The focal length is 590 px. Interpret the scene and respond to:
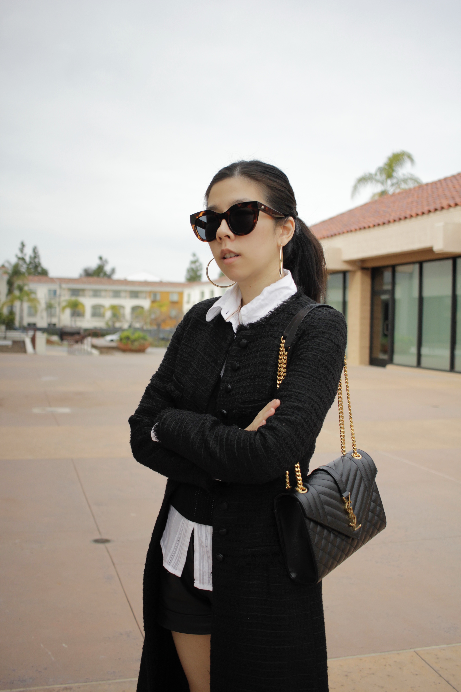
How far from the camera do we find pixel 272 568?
1.49 meters

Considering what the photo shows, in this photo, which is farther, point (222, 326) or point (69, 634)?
point (69, 634)

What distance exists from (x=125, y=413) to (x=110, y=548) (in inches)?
201

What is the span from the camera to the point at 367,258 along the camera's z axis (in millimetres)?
18562

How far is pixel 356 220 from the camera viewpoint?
20.5m

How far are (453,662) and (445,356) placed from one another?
47.1ft

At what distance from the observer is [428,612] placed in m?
3.04

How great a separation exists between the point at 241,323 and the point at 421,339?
16276 mm

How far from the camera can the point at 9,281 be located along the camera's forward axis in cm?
5716

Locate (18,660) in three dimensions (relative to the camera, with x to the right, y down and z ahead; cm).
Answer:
(-91, 134, 254)

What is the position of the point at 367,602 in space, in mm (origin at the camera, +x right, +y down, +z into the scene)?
(727, 1366, 3164)

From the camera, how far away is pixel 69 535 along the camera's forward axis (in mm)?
3971

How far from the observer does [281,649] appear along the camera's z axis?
4.86 feet

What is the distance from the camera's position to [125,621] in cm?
291

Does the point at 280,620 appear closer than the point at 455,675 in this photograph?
Yes

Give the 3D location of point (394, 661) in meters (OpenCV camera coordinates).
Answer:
(0.73, 1.39, 2.63)

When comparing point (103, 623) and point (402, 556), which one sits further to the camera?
point (402, 556)

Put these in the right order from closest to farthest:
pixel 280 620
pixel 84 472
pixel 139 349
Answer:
pixel 280 620 → pixel 84 472 → pixel 139 349

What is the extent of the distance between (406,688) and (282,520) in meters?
1.47

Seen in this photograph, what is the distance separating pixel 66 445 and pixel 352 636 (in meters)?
4.51

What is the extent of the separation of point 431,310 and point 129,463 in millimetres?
12697

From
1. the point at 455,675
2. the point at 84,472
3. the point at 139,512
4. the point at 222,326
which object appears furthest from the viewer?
the point at 84,472

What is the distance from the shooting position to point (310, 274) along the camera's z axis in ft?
6.23
